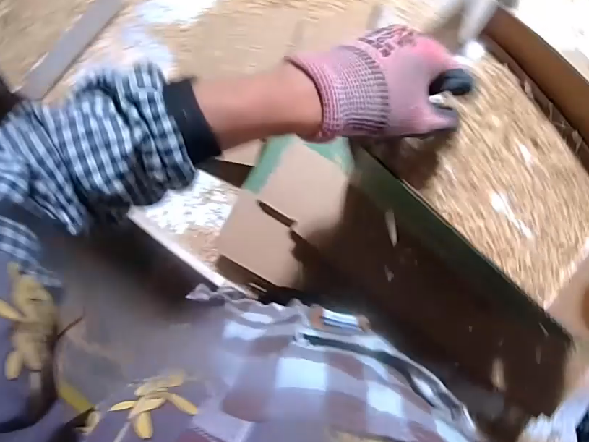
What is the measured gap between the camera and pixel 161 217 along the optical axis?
62.2 cm

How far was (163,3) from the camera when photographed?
655 mm

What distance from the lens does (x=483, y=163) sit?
0.380m

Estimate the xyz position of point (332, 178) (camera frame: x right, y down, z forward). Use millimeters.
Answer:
(43, -49, 510)

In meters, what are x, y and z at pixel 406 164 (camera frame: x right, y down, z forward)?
(0.097, -0.049, 0.374)

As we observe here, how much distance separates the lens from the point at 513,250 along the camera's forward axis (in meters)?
0.384

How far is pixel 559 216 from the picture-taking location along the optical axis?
0.384 m

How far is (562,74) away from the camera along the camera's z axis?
13.07 inches

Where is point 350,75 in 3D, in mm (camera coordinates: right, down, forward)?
(32, -86, 253)

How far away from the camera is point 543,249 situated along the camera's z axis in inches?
15.20

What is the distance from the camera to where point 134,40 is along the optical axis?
0.651m

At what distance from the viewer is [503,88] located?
37.5 cm
